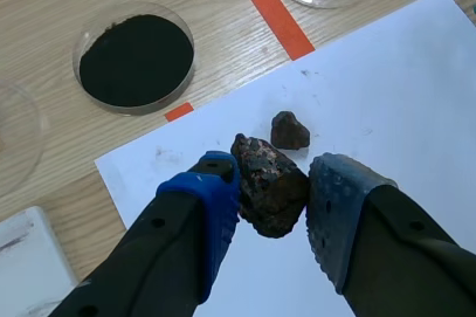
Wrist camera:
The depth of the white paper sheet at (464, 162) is 30.9 centimeters.
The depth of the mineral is 13.2 centimeters.
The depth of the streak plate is 27.2 centimeters.
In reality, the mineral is 2.0 centimeters wide.
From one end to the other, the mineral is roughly 2.8 centimeters.
